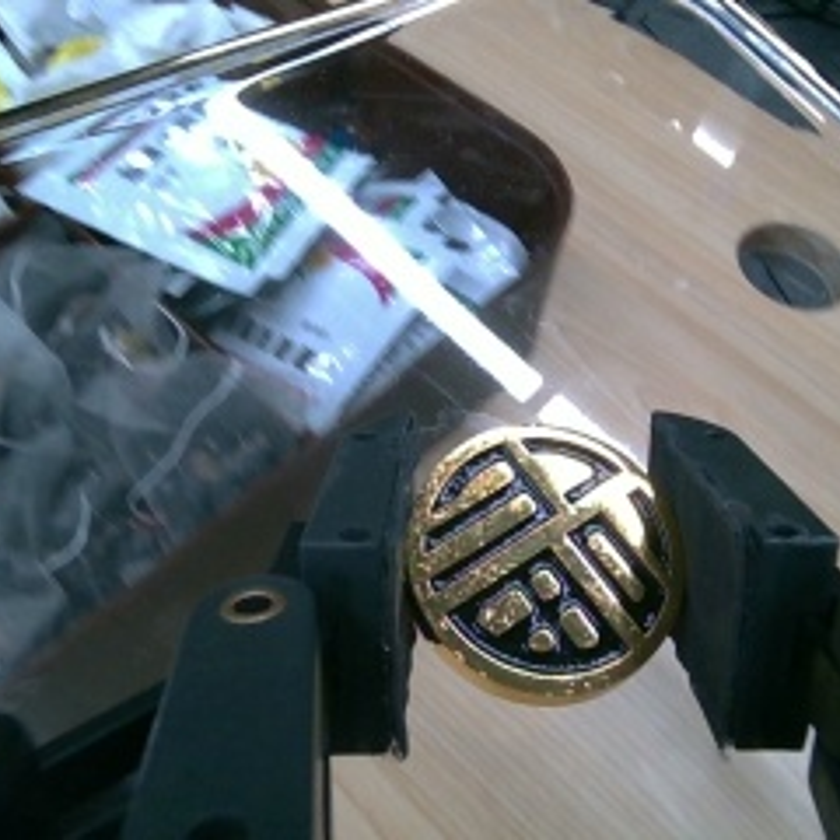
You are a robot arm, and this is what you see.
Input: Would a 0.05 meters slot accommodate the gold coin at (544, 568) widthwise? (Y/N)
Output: Y
